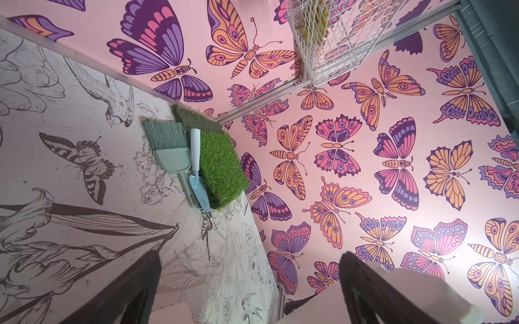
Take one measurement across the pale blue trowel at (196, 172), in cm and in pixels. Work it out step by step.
True span ≈ 18.5 cm
Opposite edges: (191, 129), (201, 207)
Span in the image = √((201 − 191)² + (207 − 129)²) = 79 px
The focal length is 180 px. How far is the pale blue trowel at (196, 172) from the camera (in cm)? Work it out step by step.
Depth = focal length × true span ÷ span in the image = 180 × 18.5 ÷ 79 = 42.2 cm
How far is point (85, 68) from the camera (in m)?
0.28
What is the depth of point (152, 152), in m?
0.35
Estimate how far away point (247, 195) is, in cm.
83.4
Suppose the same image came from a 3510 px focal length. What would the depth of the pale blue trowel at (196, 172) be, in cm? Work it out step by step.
Depth = focal length × true span ÷ span in the image = 3510 × 18.5 ÷ 79 = 822.0 cm
